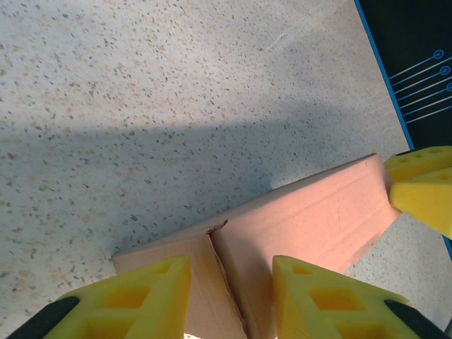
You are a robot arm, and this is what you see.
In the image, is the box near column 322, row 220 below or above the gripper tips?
above
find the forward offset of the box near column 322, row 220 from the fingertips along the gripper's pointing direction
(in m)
roughly 0.032 meters
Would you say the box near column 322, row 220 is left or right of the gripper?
right
